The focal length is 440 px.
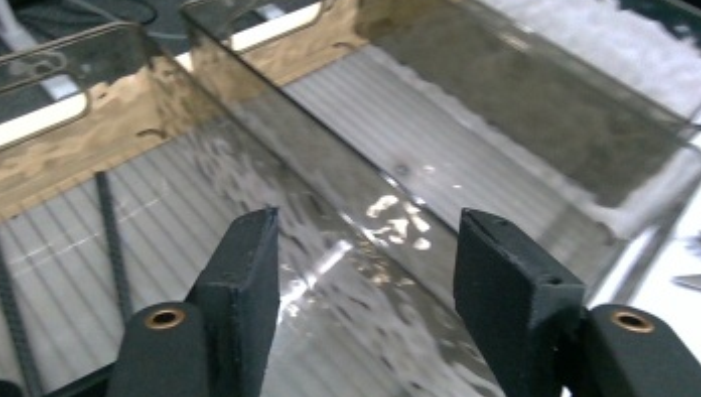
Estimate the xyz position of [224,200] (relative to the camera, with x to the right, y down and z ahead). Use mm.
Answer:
(-74, 1, 254)

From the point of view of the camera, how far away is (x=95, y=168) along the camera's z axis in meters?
0.251

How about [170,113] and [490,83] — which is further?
[490,83]

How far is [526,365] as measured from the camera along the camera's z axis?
73 mm

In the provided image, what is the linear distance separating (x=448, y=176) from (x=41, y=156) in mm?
245

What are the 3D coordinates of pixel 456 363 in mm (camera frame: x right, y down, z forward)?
(41, 64, 168)

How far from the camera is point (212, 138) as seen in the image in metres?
0.224

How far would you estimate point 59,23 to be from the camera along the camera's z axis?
4.384ft

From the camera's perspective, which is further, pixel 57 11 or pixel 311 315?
pixel 57 11

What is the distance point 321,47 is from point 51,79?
0.646ft

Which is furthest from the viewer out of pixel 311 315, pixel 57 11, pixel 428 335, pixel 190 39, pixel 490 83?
pixel 57 11

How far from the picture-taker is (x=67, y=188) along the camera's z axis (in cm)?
24.1

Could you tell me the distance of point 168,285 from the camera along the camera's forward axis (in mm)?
218

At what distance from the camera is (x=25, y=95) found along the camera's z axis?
0.208 metres

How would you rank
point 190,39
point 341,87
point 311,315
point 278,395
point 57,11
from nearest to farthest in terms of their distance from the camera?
point 278,395, point 311,315, point 190,39, point 341,87, point 57,11

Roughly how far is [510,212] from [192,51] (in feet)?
0.723

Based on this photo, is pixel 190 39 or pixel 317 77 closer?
pixel 190 39

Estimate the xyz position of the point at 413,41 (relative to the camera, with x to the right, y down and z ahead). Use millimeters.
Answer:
(48, -119, 340)

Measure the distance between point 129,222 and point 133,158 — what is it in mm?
48

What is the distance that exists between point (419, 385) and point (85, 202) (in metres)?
0.203

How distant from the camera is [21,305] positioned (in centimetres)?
19.9

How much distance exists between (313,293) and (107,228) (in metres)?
0.116

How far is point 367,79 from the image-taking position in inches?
13.71
